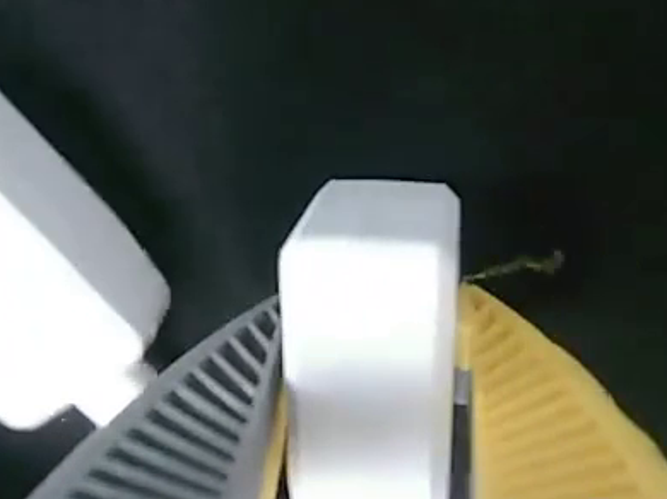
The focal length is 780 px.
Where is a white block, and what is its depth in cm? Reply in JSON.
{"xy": [368, 260], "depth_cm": 9.5}
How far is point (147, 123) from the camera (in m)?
0.12
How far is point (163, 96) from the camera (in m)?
0.11
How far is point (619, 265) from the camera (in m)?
0.12
